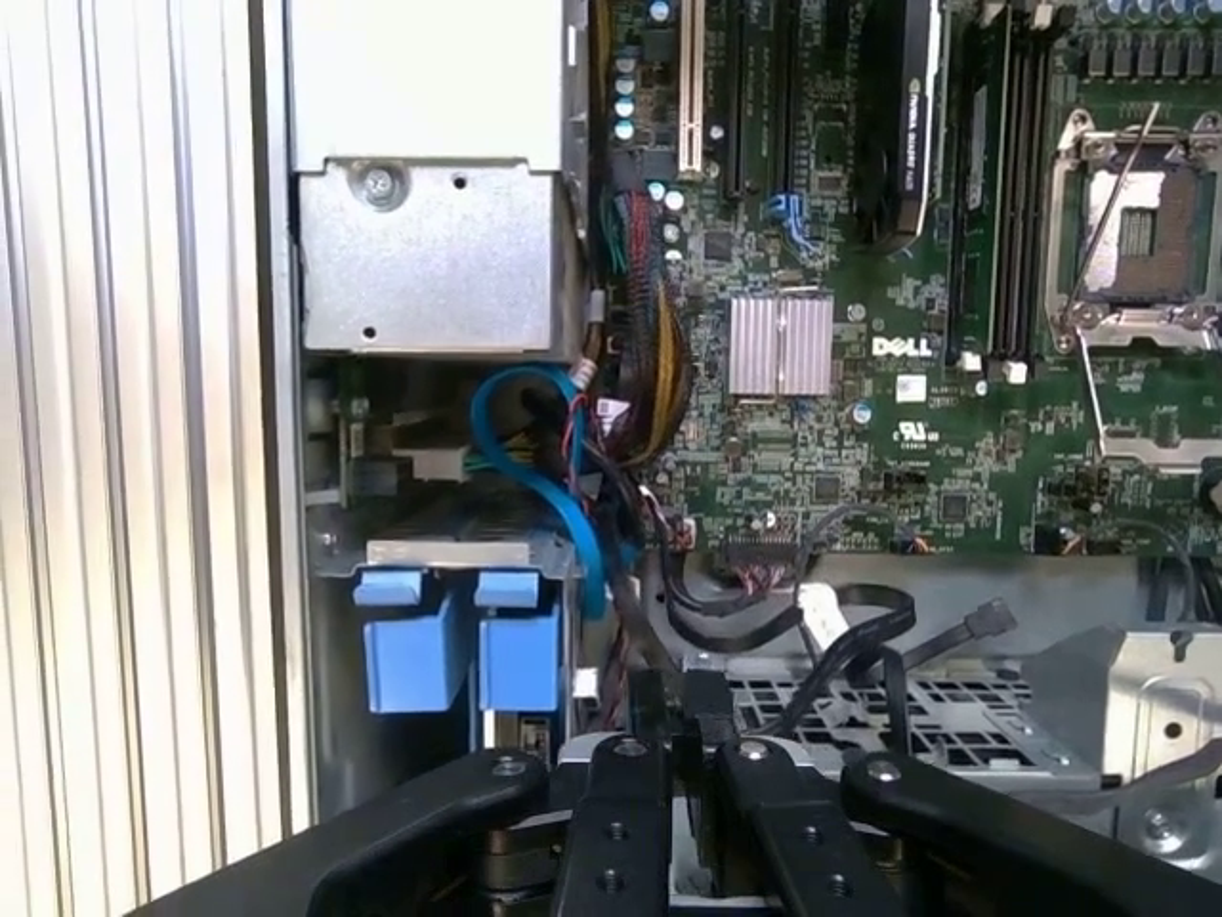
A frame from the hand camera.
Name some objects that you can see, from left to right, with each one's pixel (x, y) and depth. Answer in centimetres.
- black cable: [615, 480], 25.8 cm
- black cable: [671, 564], 34.4 cm
- black cable: [720, 637], 34.9 cm
- silver heatsink: [779, 346], 32.2 cm
- black cable: [814, 535], 33.4 cm
- black cable: [867, 637], 33.7 cm
- black cable: [894, 679], 28.0 cm
- black cable: [993, 618], 33.1 cm
- green motherboard: [1037, 369], 32.7 cm
- black cable: [1158, 593], 35.1 cm
- black cable: [1177, 774], 23.4 cm

